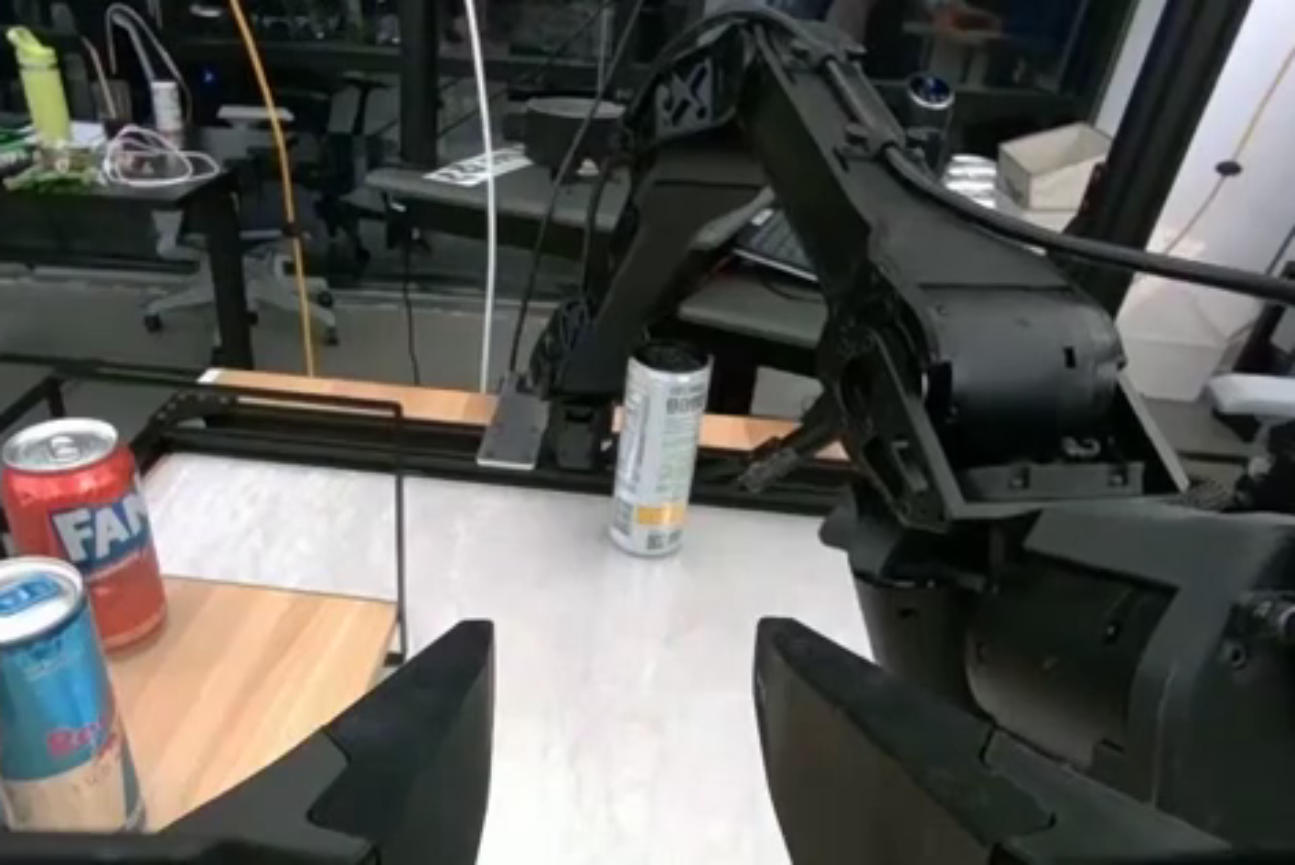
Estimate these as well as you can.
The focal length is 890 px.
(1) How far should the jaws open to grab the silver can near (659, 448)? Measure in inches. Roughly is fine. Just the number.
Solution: 2
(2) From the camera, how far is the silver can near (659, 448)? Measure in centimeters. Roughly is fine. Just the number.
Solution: 62
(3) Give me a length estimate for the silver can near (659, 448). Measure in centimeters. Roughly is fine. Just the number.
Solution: 16
